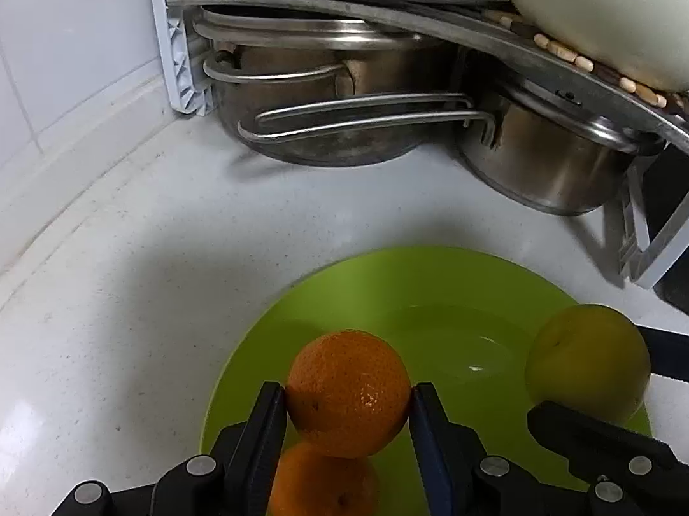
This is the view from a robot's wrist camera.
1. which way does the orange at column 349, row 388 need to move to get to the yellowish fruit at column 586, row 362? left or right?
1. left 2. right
2.
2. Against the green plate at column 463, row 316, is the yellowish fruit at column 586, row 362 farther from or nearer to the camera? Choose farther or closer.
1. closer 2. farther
1.
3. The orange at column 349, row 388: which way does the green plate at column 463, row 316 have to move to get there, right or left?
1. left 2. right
1.
